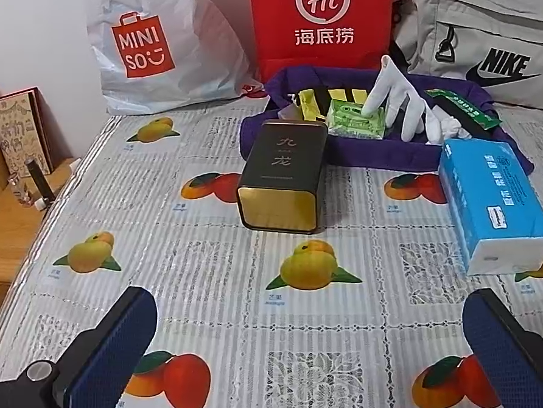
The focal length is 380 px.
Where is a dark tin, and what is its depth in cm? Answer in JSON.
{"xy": [282, 186], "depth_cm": 35.4}
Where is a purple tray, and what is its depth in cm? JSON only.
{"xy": [378, 150], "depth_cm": 45.1}
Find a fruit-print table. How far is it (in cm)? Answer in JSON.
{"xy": [316, 309], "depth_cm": 31.9}
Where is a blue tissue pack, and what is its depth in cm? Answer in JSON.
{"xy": [495, 213], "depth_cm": 32.3}
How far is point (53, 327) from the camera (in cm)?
29.0
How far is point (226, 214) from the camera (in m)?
0.413
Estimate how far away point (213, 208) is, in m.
0.419
